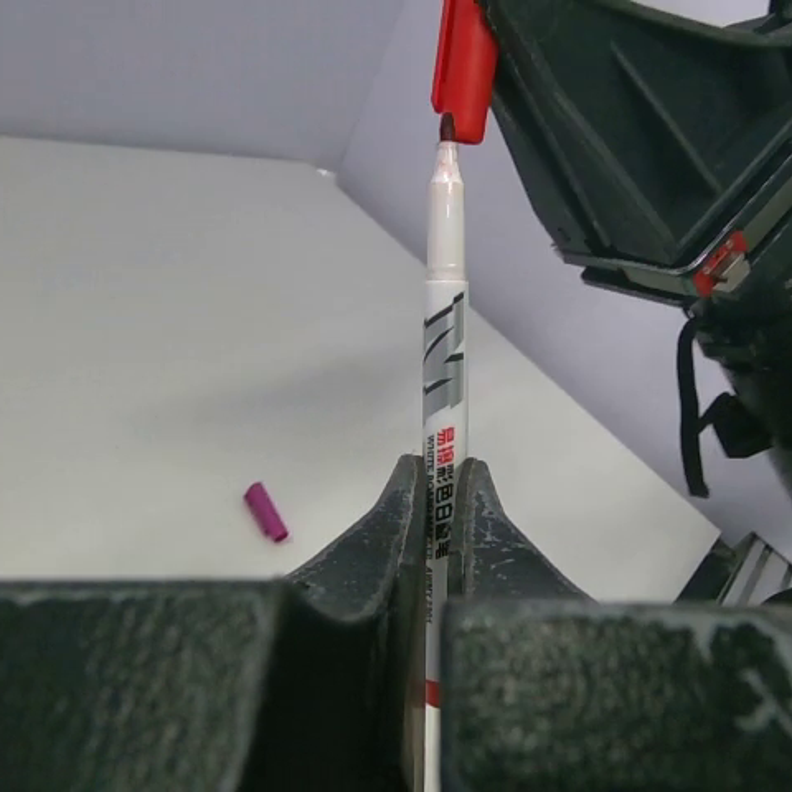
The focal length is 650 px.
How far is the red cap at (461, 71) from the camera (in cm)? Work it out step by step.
Actual size ≈ 1.4 cm
Edge pixels: (434, 68), (493, 75)
Size in pixels = √((493 − 434)² + (75 − 68)²) = 59 px
Distance from the camera = focal length × actual size ÷ size in pixels = 650 × 1.4 ÷ 59 = 15.4 cm
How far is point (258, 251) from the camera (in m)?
0.646
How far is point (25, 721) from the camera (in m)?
0.031
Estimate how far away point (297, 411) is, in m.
0.501
